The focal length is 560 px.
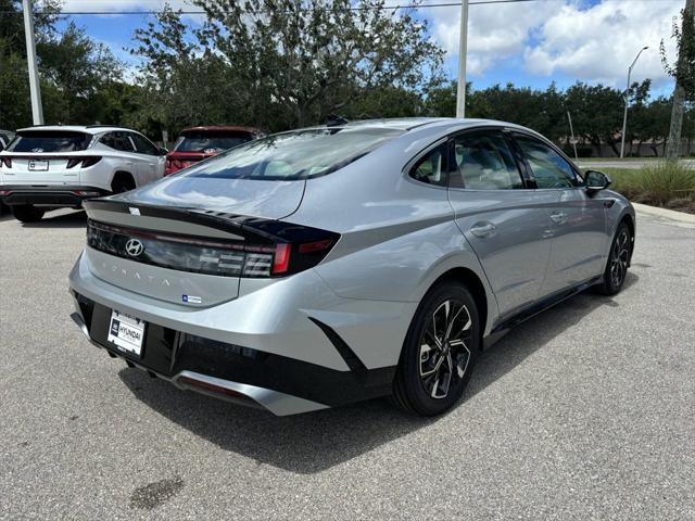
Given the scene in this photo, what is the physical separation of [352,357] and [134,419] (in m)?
1.32

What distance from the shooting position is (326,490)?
236 centimetres

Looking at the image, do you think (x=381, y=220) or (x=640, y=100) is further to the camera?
(x=640, y=100)

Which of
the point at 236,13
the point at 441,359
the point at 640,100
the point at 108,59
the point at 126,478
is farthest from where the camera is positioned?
the point at 640,100

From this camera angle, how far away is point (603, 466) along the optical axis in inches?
99.6

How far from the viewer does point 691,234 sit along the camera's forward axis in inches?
353

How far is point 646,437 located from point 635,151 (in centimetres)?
8166

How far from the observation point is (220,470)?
8.19ft

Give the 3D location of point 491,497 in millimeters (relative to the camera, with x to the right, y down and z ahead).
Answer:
(595, 982, 2303)

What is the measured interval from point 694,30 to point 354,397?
13.6 metres

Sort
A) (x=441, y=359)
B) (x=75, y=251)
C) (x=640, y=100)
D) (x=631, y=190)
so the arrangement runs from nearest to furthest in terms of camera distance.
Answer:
(x=441, y=359), (x=75, y=251), (x=631, y=190), (x=640, y=100)

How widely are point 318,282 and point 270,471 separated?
2.96ft

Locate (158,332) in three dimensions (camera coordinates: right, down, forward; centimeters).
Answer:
(-85, 32, 249)

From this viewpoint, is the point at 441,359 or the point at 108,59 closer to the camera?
the point at 441,359

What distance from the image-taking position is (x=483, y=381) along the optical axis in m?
3.44

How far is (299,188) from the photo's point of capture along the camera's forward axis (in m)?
2.60

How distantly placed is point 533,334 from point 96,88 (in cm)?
3285

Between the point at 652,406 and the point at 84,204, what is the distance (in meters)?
3.35

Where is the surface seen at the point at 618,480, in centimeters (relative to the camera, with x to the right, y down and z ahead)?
(118, 96, 242)

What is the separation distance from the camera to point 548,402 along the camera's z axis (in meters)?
3.14

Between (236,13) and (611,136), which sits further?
(611,136)

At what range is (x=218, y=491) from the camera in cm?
234
